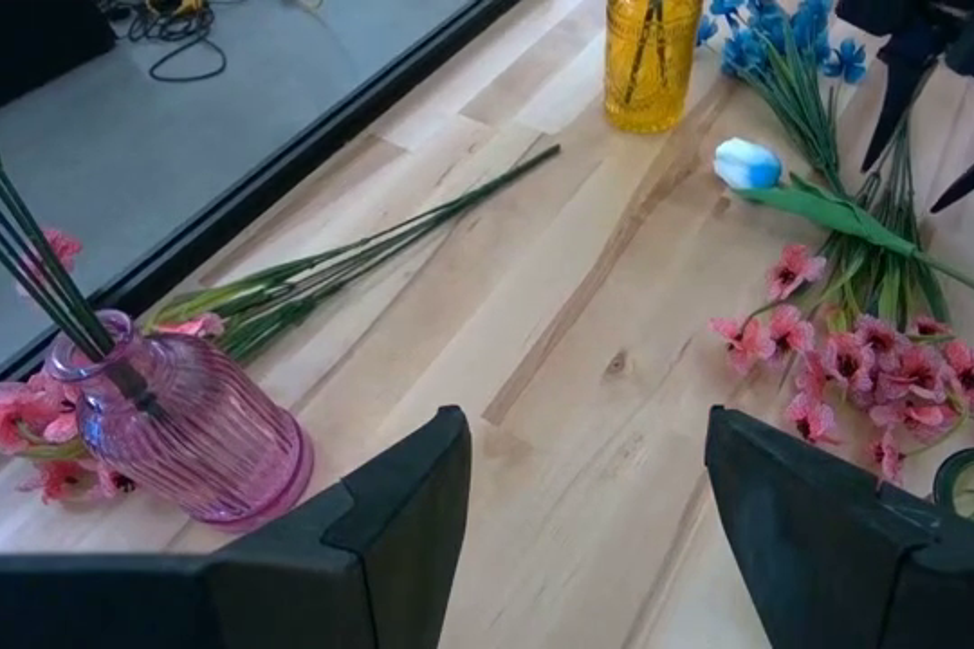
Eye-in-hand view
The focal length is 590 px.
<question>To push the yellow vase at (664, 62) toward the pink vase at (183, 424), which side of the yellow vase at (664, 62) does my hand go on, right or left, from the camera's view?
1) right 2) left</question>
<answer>1</answer>
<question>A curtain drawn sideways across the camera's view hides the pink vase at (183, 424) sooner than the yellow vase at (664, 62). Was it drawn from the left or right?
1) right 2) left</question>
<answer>2</answer>
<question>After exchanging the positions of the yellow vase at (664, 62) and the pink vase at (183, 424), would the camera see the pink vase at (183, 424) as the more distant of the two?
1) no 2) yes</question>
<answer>2</answer>
